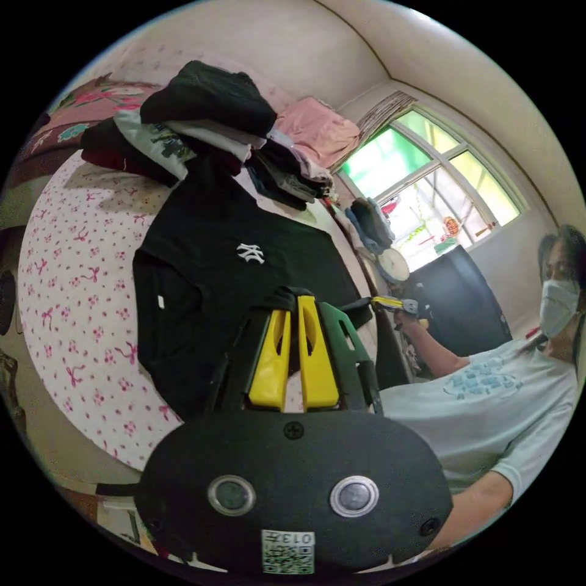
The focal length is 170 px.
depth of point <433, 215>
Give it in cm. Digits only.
317.5
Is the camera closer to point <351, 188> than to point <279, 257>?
no
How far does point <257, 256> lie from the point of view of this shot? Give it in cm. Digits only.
41.6
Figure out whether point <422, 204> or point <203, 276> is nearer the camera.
point <203, 276>
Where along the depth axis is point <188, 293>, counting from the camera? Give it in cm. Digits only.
26.5
